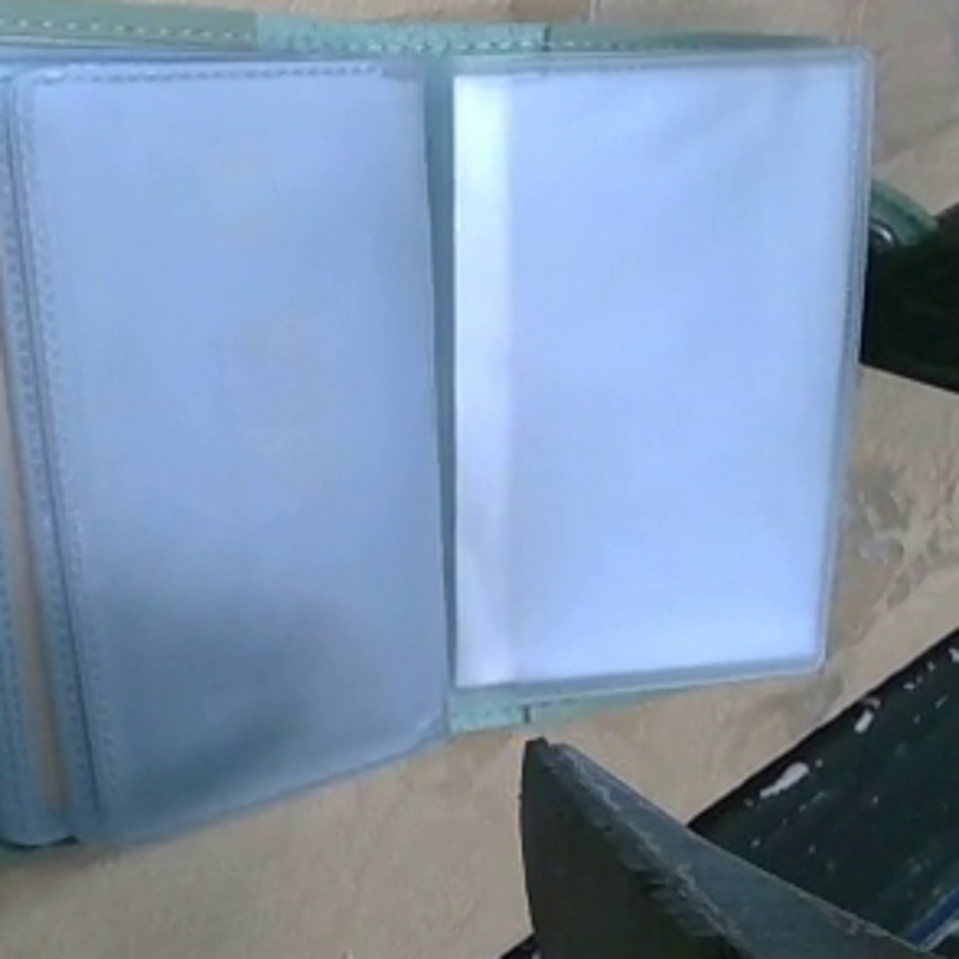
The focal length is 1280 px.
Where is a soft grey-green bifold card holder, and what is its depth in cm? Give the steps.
Position in the image: (324, 396)
Opposite edges: (284, 794), (331, 25)
Apparent size = √((331 − 284)² + (794 − 25)²) = 770 px
Actual size ≈ 10.4 cm
Depth = focal length × actual size ÷ apparent size = 1280 × 10.4 ÷ 770 = 17.3 cm
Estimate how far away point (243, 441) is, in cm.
15.9
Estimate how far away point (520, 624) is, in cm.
18.7
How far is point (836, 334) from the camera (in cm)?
18.4
